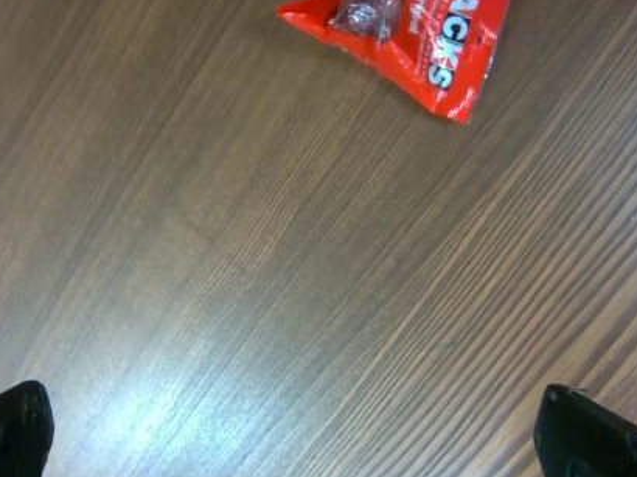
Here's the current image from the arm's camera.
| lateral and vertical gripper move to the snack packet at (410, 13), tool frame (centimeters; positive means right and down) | (8.0, -5.9) |
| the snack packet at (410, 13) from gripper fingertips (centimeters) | 32.5 |
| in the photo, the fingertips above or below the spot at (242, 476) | above |
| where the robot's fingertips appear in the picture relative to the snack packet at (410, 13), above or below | below |
